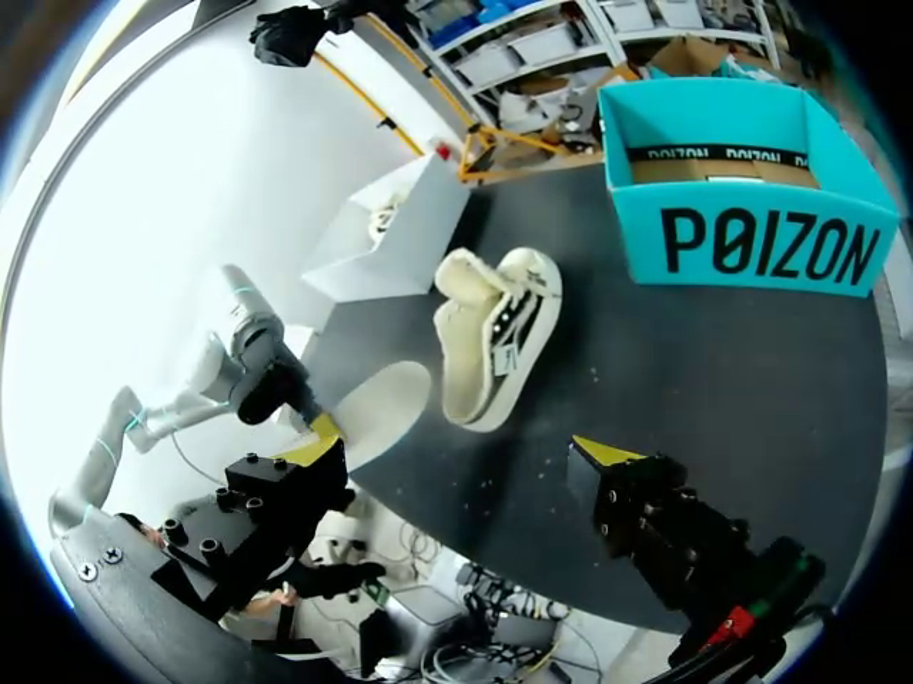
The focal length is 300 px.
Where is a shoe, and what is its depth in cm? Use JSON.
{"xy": [500, 317], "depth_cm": 32.6}
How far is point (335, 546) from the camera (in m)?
1.331
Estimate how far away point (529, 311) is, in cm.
35.9
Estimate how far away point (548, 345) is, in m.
0.376
